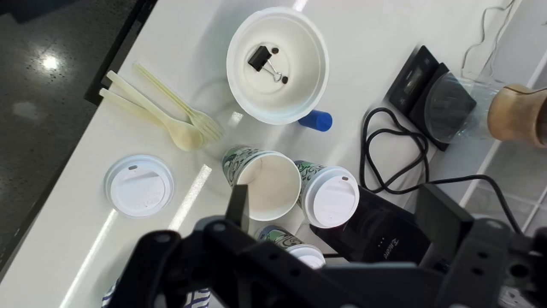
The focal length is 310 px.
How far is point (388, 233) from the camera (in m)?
0.440
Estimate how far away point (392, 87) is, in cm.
58.6
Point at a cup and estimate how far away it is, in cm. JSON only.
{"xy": [327, 201], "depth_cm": 43.1}
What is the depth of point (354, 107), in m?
0.563
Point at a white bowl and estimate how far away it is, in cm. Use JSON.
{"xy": [276, 102], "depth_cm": 48.6}
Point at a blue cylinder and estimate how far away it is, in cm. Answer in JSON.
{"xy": [318, 120], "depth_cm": 46.9}
